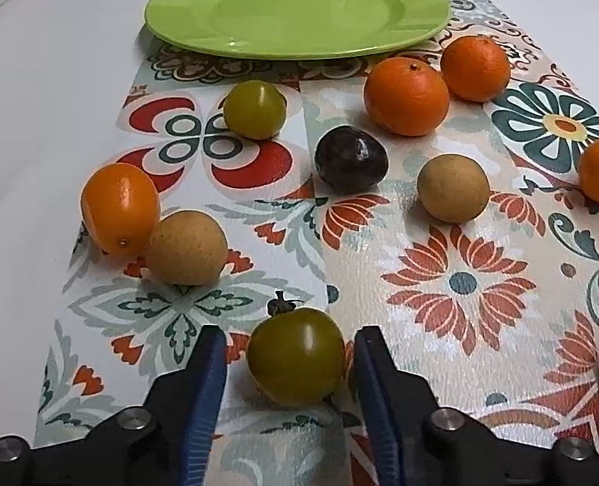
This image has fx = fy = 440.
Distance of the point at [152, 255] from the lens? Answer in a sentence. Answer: It's 14.0 centimetres away.
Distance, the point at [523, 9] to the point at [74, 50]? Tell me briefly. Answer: 40.1 centimetres
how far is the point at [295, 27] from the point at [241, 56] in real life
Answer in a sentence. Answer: It comes to 7.7 centimetres.
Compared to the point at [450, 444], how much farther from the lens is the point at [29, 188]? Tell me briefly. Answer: by 11.4 centimetres
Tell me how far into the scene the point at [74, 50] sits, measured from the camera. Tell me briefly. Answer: Estimated at 28.2 centimetres.
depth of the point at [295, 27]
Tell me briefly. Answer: Approximately 27.1 centimetres.
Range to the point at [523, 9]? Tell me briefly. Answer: About 33.4 centimetres.
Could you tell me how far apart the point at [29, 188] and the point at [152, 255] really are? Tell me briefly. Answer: Roughly 10.2 centimetres.
